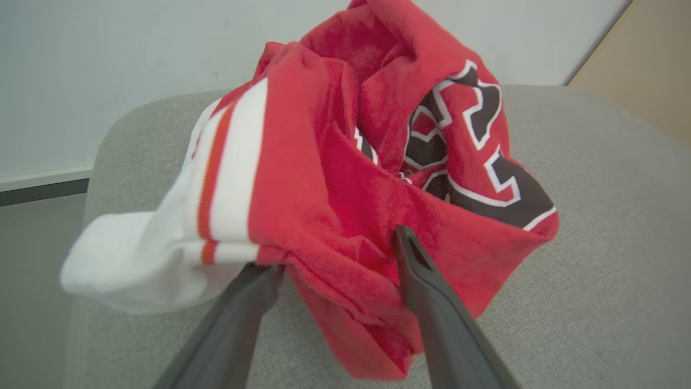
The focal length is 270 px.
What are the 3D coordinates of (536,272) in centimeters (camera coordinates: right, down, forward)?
(14.3, 4.2, 19.4)

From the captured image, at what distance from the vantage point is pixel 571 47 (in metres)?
0.726

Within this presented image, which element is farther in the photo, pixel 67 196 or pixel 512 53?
pixel 512 53

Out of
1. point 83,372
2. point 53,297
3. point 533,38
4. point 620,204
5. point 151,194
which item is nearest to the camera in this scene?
point 83,372

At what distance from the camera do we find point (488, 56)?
0.645 m

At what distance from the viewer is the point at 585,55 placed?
0.759 metres

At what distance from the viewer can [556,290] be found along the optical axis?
18.6 centimetres

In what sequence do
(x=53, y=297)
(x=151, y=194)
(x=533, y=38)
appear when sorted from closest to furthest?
(x=151, y=194) → (x=53, y=297) → (x=533, y=38)

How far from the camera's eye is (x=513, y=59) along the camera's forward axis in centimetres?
68.9

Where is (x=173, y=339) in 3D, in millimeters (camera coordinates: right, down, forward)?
(-100, 72, 151)

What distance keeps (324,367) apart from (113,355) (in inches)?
5.22

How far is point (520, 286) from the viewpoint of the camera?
18.5cm

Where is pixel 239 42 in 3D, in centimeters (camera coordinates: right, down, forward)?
(-18.5, -30.3, 45.8)

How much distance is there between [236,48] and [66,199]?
17.09 inches

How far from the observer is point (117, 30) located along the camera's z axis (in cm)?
38.4

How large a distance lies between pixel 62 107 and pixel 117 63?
0.130 m

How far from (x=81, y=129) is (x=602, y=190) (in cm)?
79.2

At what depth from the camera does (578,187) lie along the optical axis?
0.264 m

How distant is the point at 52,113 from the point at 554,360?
741 mm

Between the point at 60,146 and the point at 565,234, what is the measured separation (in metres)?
0.780

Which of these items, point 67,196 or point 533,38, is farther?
point 533,38

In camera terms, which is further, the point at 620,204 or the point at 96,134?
the point at 96,134

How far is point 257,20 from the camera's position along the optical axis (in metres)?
0.438
